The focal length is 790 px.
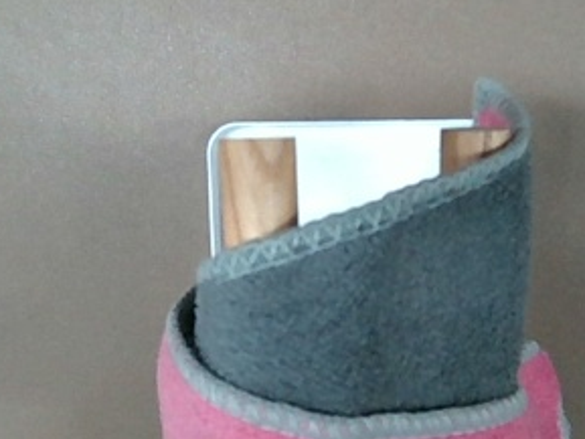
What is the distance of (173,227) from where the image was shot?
280 millimetres

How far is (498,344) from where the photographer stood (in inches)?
6.35

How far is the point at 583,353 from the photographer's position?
272 mm

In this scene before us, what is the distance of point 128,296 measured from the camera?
285 millimetres

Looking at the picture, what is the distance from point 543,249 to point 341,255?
0.145 m

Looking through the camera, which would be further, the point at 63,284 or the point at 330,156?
the point at 63,284

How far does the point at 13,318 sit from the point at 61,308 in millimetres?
19

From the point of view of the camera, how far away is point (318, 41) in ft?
0.872

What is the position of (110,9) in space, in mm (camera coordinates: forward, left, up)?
(271, 61, 70)

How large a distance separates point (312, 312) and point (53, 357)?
17.4 centimetres

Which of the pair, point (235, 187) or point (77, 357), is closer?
point (235, 187)

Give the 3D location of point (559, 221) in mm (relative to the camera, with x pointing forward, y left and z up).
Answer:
(266, -92, -1)

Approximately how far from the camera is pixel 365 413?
0.153 metres

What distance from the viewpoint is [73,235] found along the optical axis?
0.284m

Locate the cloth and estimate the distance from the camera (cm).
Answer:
(361, 407), 15.2 cm

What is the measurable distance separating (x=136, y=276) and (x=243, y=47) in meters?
0.089

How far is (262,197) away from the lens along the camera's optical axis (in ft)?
0.488

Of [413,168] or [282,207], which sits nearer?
[282,207]
